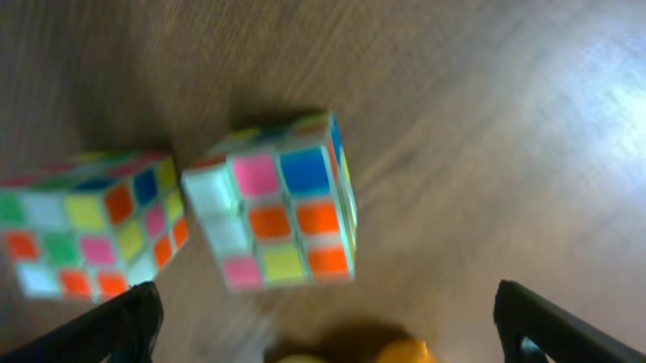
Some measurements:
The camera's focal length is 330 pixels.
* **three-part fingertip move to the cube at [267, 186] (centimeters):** left by 1.9, up by 2.0 and forward by 3.5
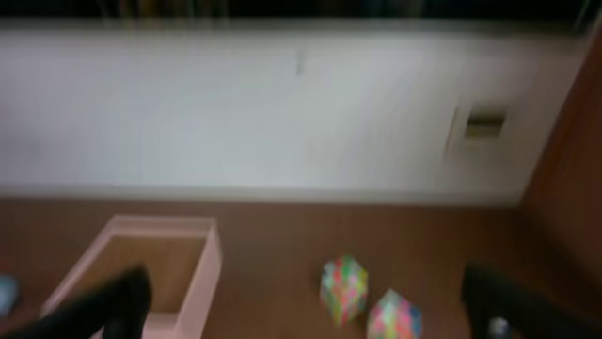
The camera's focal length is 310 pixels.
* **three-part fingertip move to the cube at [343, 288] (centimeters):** right by 7.0, down by 30.1 and forward by 28.7
